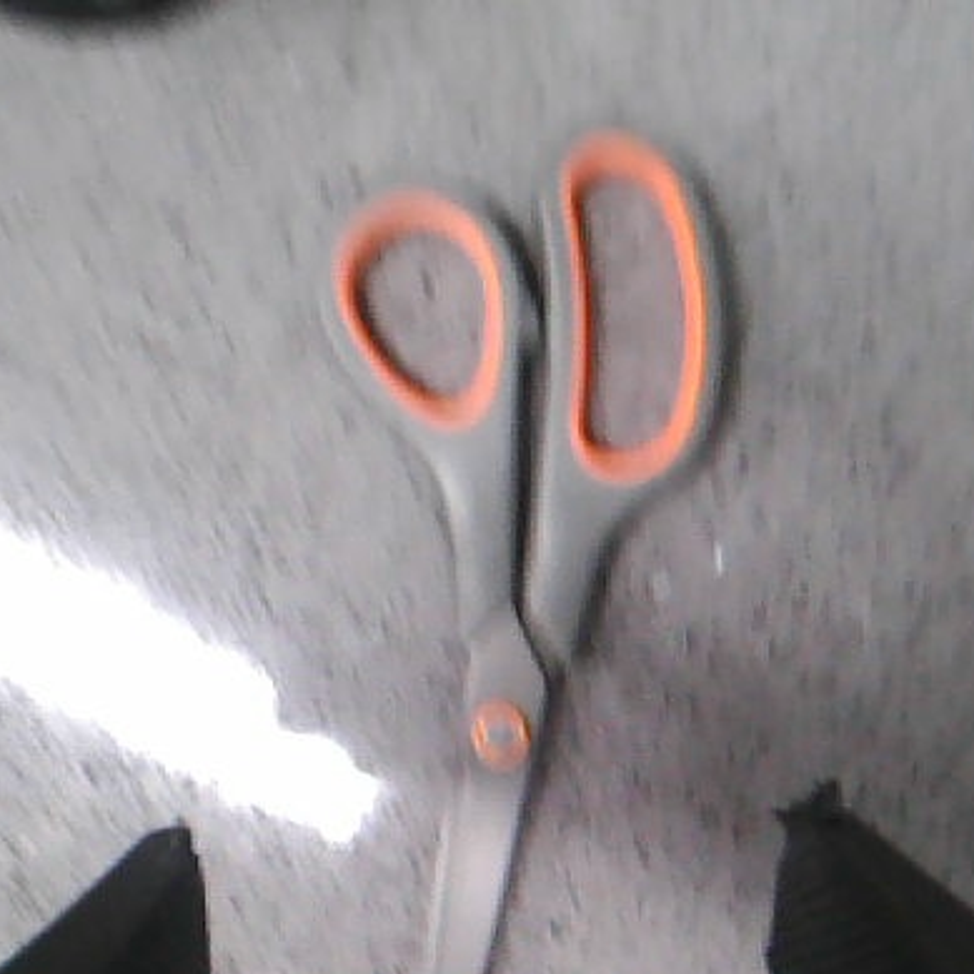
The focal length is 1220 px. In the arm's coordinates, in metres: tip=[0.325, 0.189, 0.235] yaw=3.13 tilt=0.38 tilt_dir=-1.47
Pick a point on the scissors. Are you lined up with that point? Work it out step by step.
Scissors: pixel (522, 612)
Where the gripper would land: (528, 755)
Offset right in the image: about 0.000 m
Offset up in the image: about 0.027 m
Image right, in the arm's axes = (cos(yaw), sin(yaw)) = (cos(3.13), sin(3.13)) = (-1.000, 0.012)
Image up, in the arm's axes = (-sin(yaw), cos(yaw)) = (-0.012, -1.000)
Move = offset right * image right + offset up * image up = 0.000 * (-1.000, 0.012) + 0.027 * (-0.012, -1.000) = (0.000, -0.027) m
Target = tip + move = (0.325, 0.189) + (0.000, -0.027) = (0.325, 0.162) m
Distance to move = sqrt(0.000^2 + (-0.027)^2) = 0.027 m
Lined up (within 0.02 m)? 0.027 >= 0.02, so no
